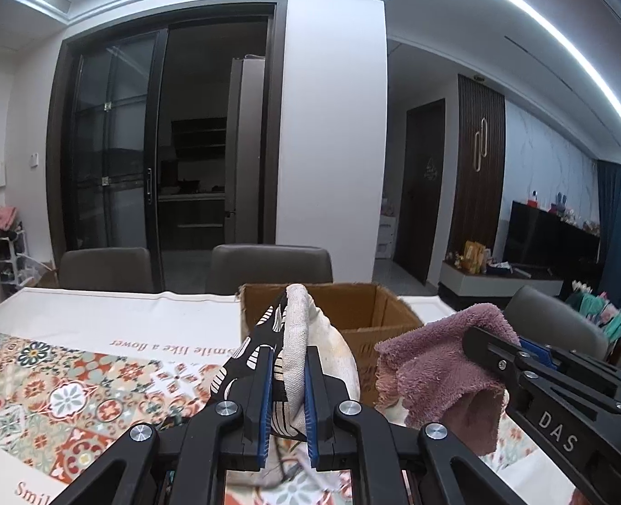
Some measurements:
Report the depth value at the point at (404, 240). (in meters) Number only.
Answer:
3.556
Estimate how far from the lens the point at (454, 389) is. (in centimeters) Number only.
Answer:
13.4
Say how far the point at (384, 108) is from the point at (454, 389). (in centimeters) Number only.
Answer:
161.9
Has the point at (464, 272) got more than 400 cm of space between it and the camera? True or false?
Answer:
False
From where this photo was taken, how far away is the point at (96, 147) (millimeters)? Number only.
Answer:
1323
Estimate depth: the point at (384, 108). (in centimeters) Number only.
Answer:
142.9
